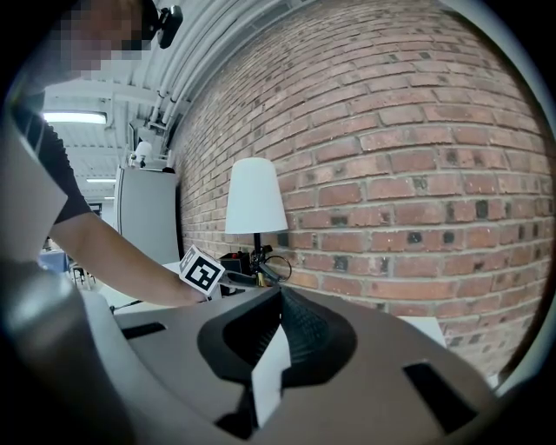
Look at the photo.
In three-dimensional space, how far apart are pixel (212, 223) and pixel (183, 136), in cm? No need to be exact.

138

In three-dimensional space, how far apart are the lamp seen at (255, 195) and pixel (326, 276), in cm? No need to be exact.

28

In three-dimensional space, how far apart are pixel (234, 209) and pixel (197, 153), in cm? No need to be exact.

93

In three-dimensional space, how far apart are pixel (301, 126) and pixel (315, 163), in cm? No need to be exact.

14

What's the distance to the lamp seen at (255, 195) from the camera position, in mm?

280

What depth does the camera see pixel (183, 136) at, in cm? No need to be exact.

119

